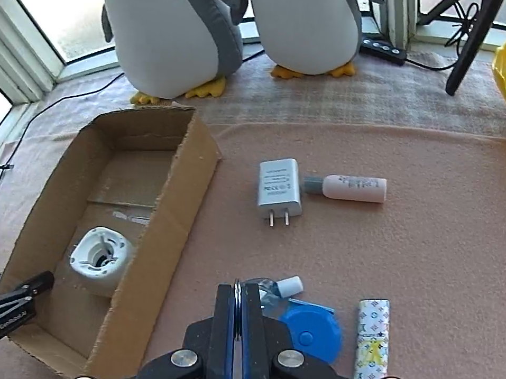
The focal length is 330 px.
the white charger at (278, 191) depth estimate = 27.3cm.
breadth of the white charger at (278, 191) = 3.6cm.
